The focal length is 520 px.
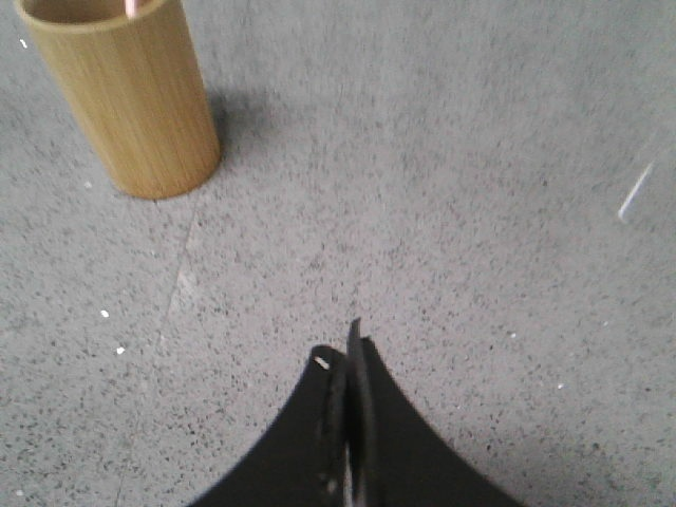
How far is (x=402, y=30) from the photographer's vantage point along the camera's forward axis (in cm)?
46.6

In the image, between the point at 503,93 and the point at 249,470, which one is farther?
the point at 503,93

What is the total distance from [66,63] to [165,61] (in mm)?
48

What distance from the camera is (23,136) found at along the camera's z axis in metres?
0.394

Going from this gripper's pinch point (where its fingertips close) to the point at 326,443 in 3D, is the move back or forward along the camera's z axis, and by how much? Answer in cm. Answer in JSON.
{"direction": "back", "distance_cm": 4.1}

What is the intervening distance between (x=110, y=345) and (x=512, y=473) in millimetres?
224

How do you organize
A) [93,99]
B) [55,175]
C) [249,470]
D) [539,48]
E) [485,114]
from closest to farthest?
[249,470] < [93,99] < [55,175] < [485,114] < [539,48]

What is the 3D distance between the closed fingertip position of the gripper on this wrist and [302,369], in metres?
0.175

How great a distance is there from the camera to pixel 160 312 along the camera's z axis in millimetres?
307

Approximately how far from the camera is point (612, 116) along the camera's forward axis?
1.298 feet

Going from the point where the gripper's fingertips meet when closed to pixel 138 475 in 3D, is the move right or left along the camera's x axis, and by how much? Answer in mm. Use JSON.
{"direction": "left", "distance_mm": 99}

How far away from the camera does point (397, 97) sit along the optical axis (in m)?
0.412

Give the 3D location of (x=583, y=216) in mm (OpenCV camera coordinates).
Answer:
(163, -17, 342)

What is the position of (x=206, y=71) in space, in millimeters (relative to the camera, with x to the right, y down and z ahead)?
(-107, -142, 436)

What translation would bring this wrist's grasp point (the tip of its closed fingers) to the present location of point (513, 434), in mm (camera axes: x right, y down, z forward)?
(87, 66, 148)

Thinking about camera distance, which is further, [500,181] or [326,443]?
[500,181]

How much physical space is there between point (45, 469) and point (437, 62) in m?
0.391

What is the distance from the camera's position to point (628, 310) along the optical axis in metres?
0.303

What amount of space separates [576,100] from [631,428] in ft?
0.821

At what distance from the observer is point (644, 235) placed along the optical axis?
1.093 feet

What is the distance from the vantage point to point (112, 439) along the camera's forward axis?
0.266 metres

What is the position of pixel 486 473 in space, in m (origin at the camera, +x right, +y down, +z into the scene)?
(0.074, 0.113, 0.255)

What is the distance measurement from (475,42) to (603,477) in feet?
1.144

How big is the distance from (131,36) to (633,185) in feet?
1.065

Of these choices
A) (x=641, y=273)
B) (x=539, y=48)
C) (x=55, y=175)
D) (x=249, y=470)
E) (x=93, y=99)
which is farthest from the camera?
(x=539, y=48)

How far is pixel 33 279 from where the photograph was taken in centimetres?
32.2
